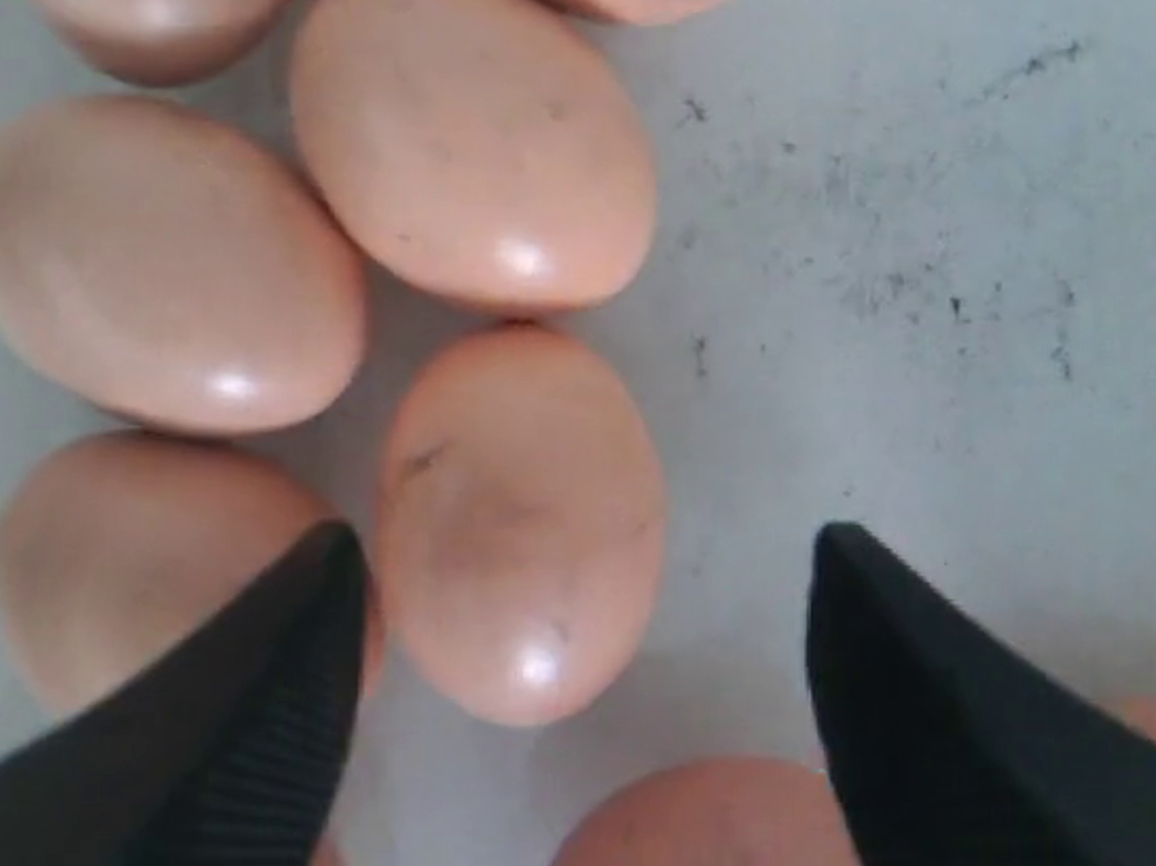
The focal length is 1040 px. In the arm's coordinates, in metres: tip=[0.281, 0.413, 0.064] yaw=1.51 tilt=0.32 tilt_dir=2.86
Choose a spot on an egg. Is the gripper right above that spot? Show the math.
Egg: at (475, 149)
Where the gripper would land: (583, 547)
Error right in the image ≈ -0.015 m
Error up in the image ≈ 0.052 m
Image right, in the arm's axes = (cos(yaw), sin(yaw)) = (cos(1.51), sin(1.51)) = (0.061, 0.998)
Image up, in the arm's axes = (-sin(yaw), cos(yaw)) = (-0.998, 0.061)
Move = error right * image right + error up * image up = -0.015 * (0.061, 0.998) + 0.052 * (-0.998, 0.061) = (-0.053, -0.012) m
Target = tip + move = (0.281, 0.413) + (-0.053, -0.012) = (0.228, 0.401) m
Distance to move = sqrt((-0.053)^2 + (-0.012)^2) = 0.054 m
Lined up (within 0.02 m)? 0.054 >= 0.02, so no
